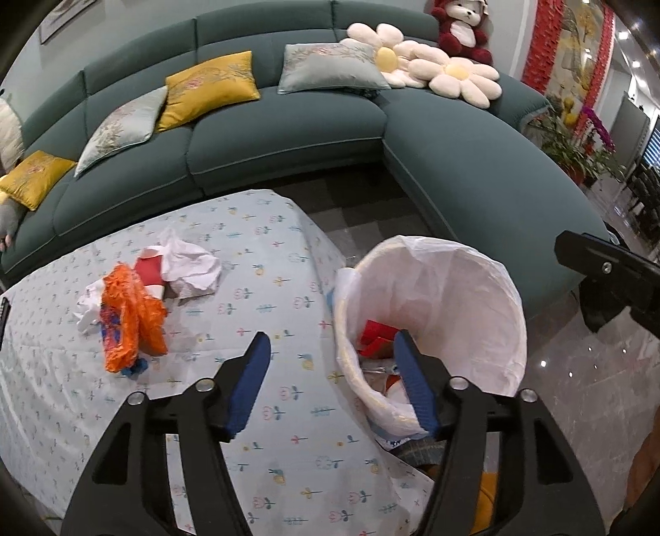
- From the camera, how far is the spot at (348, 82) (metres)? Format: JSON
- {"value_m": 0.781}
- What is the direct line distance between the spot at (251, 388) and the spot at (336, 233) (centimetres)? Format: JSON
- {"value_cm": 88.6}
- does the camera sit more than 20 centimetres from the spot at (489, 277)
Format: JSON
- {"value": true}
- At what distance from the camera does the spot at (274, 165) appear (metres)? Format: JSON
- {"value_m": 0.791}
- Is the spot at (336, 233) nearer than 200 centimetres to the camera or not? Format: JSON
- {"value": true}
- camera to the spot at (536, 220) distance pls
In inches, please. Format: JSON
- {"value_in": 18.8}
